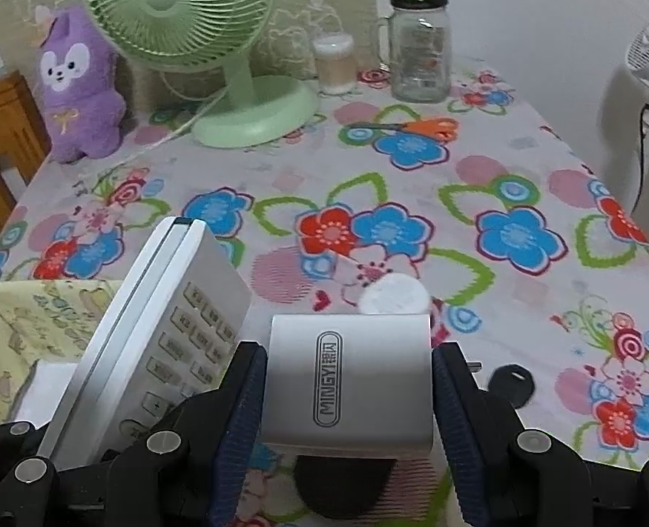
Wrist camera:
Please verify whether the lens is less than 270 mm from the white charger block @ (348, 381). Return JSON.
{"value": true}
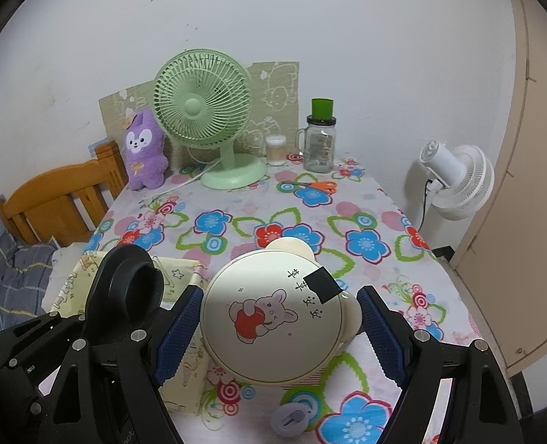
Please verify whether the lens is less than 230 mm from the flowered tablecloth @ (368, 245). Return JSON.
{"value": false}
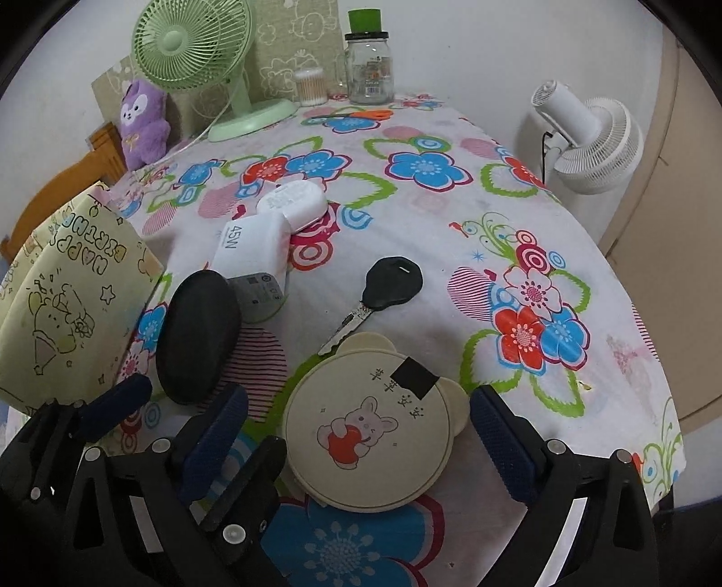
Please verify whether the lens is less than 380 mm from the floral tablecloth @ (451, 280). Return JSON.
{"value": true}
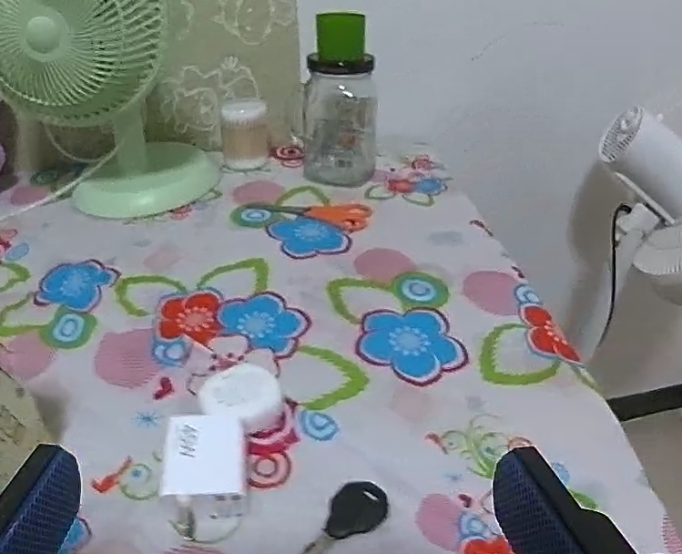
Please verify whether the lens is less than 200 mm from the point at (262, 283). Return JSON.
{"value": false}
